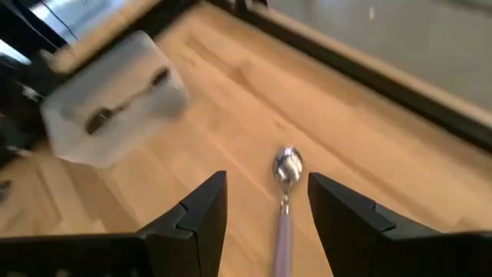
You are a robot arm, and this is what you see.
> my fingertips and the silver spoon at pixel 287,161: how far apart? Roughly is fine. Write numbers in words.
One hundred ninety-one millimetres.
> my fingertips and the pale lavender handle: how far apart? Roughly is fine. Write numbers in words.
One hundred seventy-nine millimetres.
